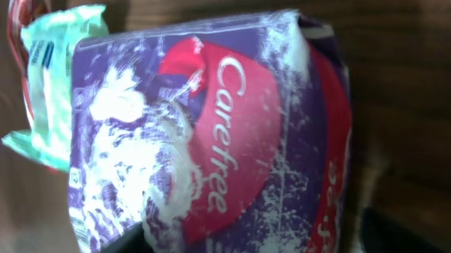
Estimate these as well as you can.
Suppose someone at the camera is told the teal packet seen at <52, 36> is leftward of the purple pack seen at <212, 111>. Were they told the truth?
yes

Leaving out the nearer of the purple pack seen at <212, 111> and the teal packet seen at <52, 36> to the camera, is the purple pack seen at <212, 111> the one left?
no

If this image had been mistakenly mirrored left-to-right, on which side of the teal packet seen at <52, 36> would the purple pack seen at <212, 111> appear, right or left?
left

